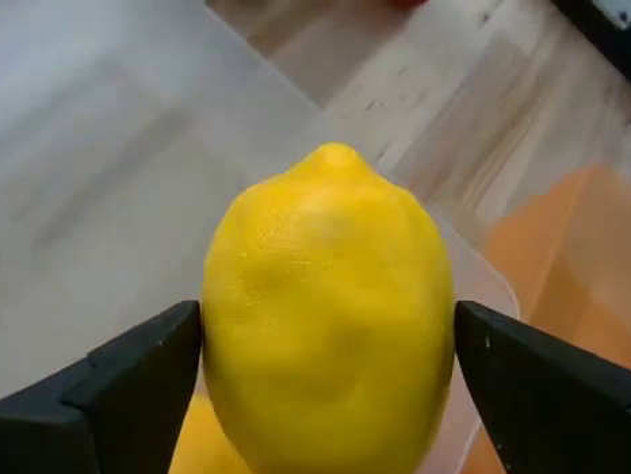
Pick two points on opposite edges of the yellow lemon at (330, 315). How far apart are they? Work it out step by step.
Physical size ≈ 5.8 cm
Endpoints: (202, 315), (452, 315)
Size in the image = 452 - 202 = 250 px
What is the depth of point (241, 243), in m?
0.10
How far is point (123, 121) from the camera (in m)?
0.21
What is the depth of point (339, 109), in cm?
26.8
